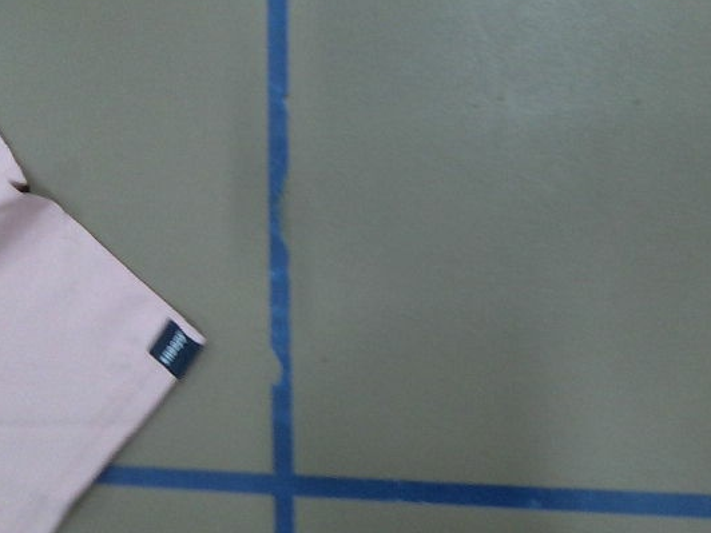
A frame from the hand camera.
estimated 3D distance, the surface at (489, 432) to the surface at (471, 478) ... 0.022 m
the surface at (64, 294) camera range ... 0.309 m
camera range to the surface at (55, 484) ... 0.308 m
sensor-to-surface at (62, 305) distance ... 0.310 m
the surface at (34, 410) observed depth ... 0.312 m
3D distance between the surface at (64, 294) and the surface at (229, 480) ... 0.122 m
